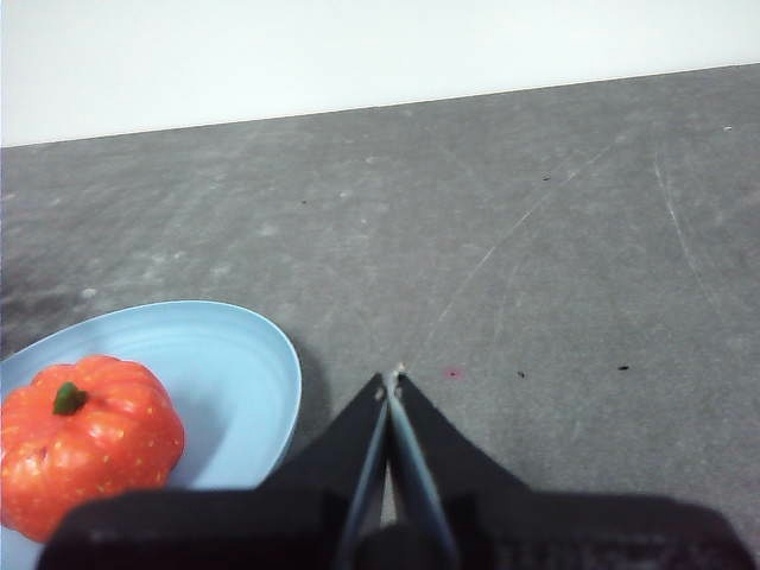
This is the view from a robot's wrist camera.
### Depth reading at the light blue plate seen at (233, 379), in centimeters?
30.9 centimeters.

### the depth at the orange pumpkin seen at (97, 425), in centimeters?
21.7 centimeters.

